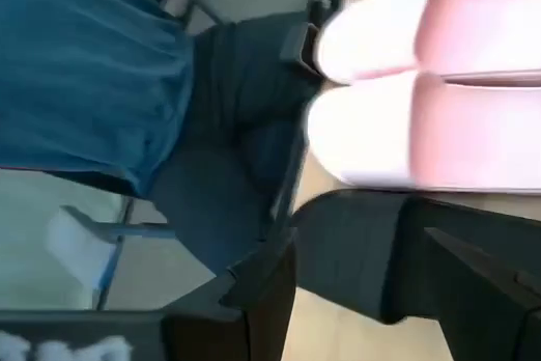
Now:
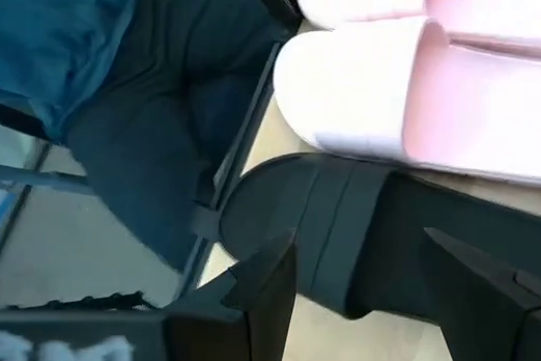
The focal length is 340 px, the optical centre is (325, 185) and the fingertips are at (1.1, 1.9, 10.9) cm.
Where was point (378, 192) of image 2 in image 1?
[397, 216]
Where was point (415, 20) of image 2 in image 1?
[409, 74]
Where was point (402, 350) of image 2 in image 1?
[441, 350]
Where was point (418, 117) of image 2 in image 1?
[424, 148]
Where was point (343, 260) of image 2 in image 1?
[375, 275]
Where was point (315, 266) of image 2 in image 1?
[357, 281]
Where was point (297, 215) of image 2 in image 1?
[339, 240]
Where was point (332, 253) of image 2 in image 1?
[366, 270]
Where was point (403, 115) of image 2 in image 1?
[408, 151]
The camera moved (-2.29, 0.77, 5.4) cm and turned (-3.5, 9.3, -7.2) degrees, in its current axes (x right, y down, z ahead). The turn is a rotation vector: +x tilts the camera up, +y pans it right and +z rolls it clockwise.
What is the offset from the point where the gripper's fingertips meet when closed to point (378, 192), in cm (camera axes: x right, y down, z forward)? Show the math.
In image 1: (397, 216)
Lens distortion: small
With the camera's turn undone = (397, 216) rotated by (3.5, -9.3, 7.2) degrees = (338, 200)
Disparity in x = 338 − 378 = -40 px
Pixels from centre = 338 − 325 = 13 px
Depth = (focal length × move right − pixels from centre × move ahead) / disparity = (340 × (-2.29) − 13 × 5.4) / (-40) = (-778.6 − 70.2) / (-40) = -848.8 / (-40) = 21.2 cm
Right of the camera = (x − centre x) × depth / focal length = (378 − 325) × 21.2 / 340 = 3.3 cm
Down from the camera = (y − centre y) × depth / focal length = (192 − 185) × 21.2 / 340 = 0.4 cm
Offset = (right, down, depth) − fingertips = (3.3, 0.4, 21.2) − (1.1, 1.9, 10.9) = (2.2, -1.5, 10.3) cm
Would closing now pinch that exact spot? no
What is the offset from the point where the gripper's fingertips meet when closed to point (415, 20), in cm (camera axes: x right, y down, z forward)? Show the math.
In image 1: (409, 74)
Lens distortion: small
With the camera's turn undone = (409, 74) rotated by (3.5, -9.3, 7.2) degrees = (368, 62)
Disparity in x = 368 − 415 = -47 px
Pixels from centre = 368 − 325 = 43 px
Depth = (focal length × move right − pixels from centre × move ahead) / disparity = (340 × (-2.29) − 43 × 5.4) / (-47) = (-778.6 − 232.2) / (-47) = -1010.8 / (-47) = 21.5 cm
Right of the camera = (x − centre x) × depth / focal length = (415 − 325) × 21.5 / 340 = 5.7 cm
Down from the camera = (y − centre y) × depth / focal length = (20 − 185) × 21.5 / 340 = -10.4 cm
Offset = (right, down, depth) − fingertips = (5.7, -10.4, 21.5) − (1.1, 1.9, 10.9) = (4.6, -12.3, 10.6) cm
Would closing now pinch that exact spot? no
